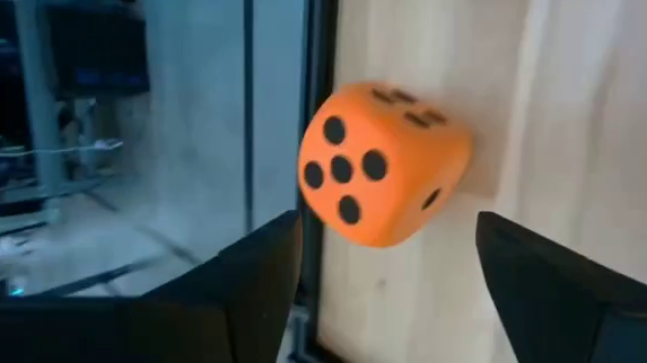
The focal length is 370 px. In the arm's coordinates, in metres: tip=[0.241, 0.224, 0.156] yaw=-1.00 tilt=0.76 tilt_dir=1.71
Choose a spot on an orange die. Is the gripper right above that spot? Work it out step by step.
Orange die: at (385, 152)
Spot straight below the gripper: (533, 183)
Error right in the picture ≈ -0.055 m
Error up in the picture ≈ 0.020 m
Picture right, in the arm's axes = (cos(yaw), sin(yaw)) = (cos(-1.00), sin(-1.00)) = (0.540, -0.841)
Picture up, in the arm's axes = (-sin(yaw), cos(yaw)) = (0.841, 0.540)
Move = error right × picture right + error up × picture up = -0.055 × (0.540, -0.841) + 0.020 × (0.841, 0.540) = (-0.013, 0.057) m
New position = tip + move = (0.241, 0.224) + (-0.013, 0.057) = (0.228, 0.281) m
Distance to move = √((-0.013)² + 0.057²) = 0.058 m
Lined up (within 0.02 m)? 0.058 ≥ 0.02, so no
